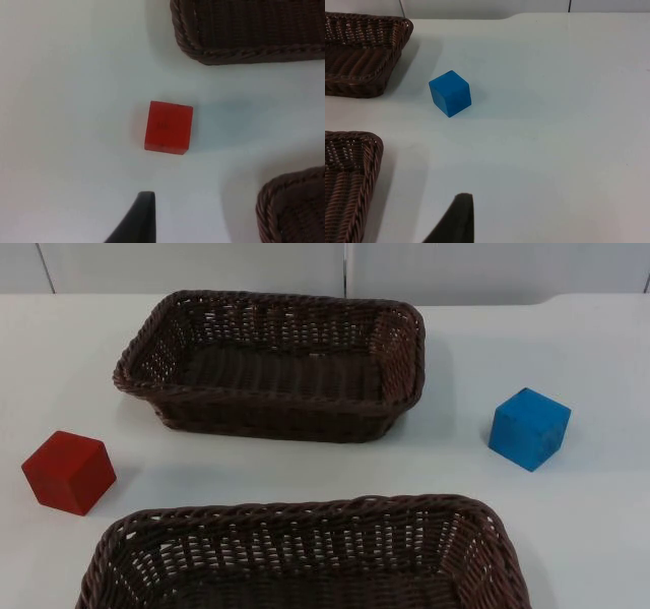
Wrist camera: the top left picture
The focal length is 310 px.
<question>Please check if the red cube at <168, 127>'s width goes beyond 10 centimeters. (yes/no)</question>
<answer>No</answer>
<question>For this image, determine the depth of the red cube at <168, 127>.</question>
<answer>Roughly 13.3 inches</answer>
